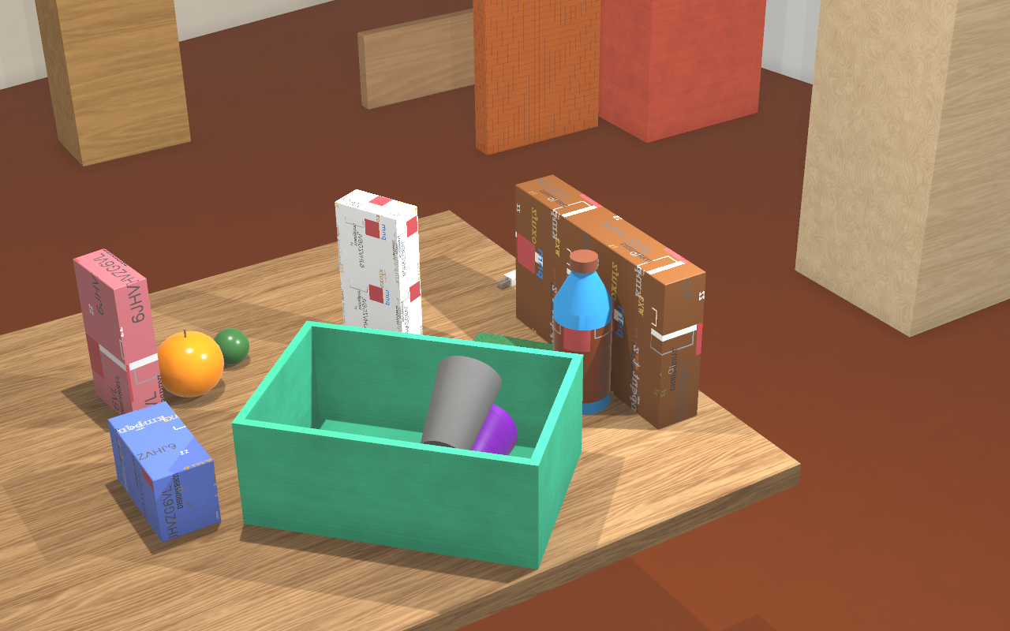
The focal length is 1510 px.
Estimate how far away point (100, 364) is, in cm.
166.6
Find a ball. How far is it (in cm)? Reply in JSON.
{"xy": [233, 345], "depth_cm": 173.6}
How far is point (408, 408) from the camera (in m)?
1.621
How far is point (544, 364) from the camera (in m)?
1.550
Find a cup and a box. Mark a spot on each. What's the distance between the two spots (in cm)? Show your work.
Cup: at (460, 402), depth ≈ 146.6 cm
Box: at (379, 263), depth ≈ 171.1 cm
Gap in the image plane ≈ 17.4 cm
Depth gap = 171.1 - 146.6 = 24.5 cm
Straight-line distance = √(gap in the image plane² + depth gap²) = √(17.4² + 24.5²) = 30.1 cm
